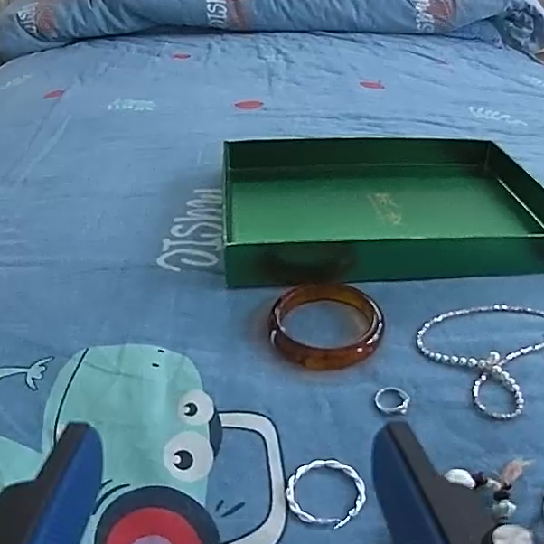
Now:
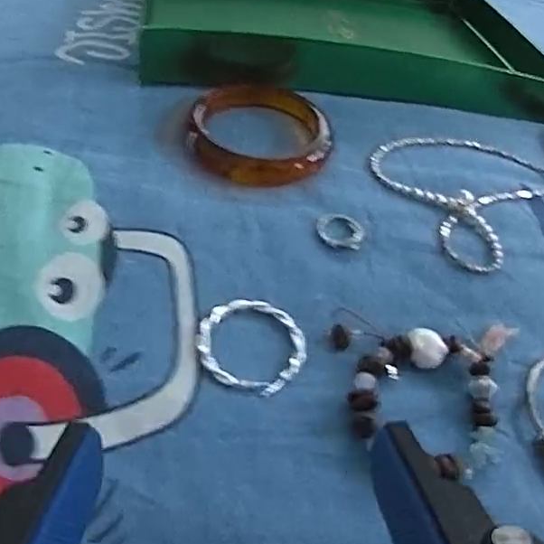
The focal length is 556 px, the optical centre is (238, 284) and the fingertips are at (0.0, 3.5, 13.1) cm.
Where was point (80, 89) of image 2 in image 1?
[179, 296]
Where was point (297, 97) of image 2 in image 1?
[354, 290]
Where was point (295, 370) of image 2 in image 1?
[358, 508]
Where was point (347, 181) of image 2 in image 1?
[396, 358]
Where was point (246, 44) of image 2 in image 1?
[311, 249]
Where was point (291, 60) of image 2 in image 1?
[348, 257]
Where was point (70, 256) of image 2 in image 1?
[186, 433]
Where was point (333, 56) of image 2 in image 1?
[383, 249]
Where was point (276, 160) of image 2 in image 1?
[339, 348]
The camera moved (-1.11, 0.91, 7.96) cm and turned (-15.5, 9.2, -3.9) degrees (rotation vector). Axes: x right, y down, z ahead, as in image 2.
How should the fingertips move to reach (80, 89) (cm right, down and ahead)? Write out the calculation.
In image 1: (179, 296)
Lens distortion: too large to triangulate
Depth ~ 29.6 cm
Right of the camera ~ -9.0 cm
Down from the camera ~ -11.1 cm
Offset = (right, down, depth) - fingertips = (-9.0, -11.1, 29.6) - (0.0, 3.5, 13.1) = (-9.0, -14.6, 16.5) cm
Is that point where the fingertips would close? no
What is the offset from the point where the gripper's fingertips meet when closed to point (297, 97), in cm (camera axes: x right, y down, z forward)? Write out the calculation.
In image 1: (354, 290)
Lens distortion: too large to triangulate
Depth ~ 29.4 cm
Right of the camera ~ 3.3 cm
Down from the camera ~ -10.3 cm
Offset = (right, down, depth) - fingertips = (3.3, -10.3, 29.4) - (0.0, 3.5, 13.1) = (3.3, -13.8, 16.3) cm
Is that point where the fingertips would close? no
